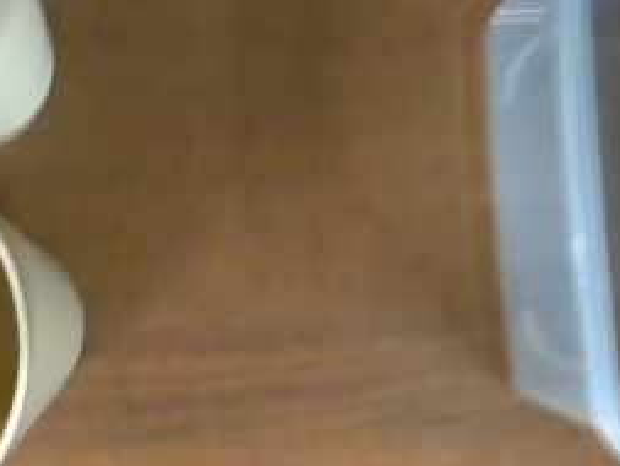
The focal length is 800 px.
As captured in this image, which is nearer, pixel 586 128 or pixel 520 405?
pixel 586 128

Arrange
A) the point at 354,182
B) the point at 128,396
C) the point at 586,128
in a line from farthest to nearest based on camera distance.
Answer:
the point at 354,182 → the point at 128,396 → the point at 586,128

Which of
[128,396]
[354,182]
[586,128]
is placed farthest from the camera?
[354,182]

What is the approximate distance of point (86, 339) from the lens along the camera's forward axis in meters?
0.31

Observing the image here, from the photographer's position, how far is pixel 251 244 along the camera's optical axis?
323 mm

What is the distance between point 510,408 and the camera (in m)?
0.33

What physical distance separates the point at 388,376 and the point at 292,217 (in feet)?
0.25

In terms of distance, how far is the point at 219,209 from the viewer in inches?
12.71

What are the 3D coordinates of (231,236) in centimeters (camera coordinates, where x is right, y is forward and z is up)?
(-3.2, 32.2, -0.2)

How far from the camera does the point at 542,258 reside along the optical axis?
0.966 ft

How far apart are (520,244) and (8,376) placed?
207mm

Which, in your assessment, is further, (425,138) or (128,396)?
(425,138)

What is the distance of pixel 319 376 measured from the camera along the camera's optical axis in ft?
1.05

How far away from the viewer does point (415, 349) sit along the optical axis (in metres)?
0.33

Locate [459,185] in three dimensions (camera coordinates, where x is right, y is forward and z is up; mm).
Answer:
(62, 338, 19)

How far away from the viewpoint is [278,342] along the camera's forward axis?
0.32 m

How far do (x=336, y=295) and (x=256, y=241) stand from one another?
0.04m

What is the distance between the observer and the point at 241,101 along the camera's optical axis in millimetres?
329

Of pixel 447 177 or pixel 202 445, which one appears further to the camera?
pixel 447 177

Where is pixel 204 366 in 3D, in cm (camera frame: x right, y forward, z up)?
(-4.3, 31.6, -5.4)

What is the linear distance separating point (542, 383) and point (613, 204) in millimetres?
83

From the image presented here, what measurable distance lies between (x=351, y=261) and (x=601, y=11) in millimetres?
152

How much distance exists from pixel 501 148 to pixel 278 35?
0.338 feet
